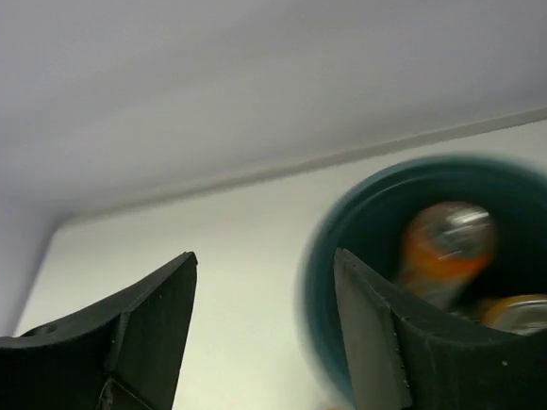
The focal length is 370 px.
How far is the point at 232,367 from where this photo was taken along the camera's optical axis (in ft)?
1.807

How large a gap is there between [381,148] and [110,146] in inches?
19.61

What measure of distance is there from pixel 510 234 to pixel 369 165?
0.342m

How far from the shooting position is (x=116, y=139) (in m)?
0.684

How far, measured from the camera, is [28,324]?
775 millimetres

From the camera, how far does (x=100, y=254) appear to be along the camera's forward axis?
31.80 inches

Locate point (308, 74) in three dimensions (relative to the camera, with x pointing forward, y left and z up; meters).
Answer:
(0.558, -0.053, 0.194)

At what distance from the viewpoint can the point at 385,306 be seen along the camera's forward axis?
0.088 metres

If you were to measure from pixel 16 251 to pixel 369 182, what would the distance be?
834 mm

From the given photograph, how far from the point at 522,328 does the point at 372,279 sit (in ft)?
0.797

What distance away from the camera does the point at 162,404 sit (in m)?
0.106

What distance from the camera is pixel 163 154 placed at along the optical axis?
712 millimetres

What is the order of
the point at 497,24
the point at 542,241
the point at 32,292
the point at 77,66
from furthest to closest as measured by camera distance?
the point at 32,292, the point at 77,66, the point at 497,24, the point at 542,241

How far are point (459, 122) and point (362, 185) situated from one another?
384mm

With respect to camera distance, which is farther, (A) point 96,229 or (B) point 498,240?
(A) point 96,229

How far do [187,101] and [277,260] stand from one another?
0.299m

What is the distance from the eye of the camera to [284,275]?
59.9cm

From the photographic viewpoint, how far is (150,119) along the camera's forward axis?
25.29 inches

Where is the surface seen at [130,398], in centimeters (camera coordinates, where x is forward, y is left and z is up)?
(8.4, 3.3, -4.4)

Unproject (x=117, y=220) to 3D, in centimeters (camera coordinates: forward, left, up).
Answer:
(84.9, 35.5, -3.4)

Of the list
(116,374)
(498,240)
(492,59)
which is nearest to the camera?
(116,374)

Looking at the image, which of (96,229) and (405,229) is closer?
(405,229)

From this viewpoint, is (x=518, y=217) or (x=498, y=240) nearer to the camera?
(x=518, y=217)
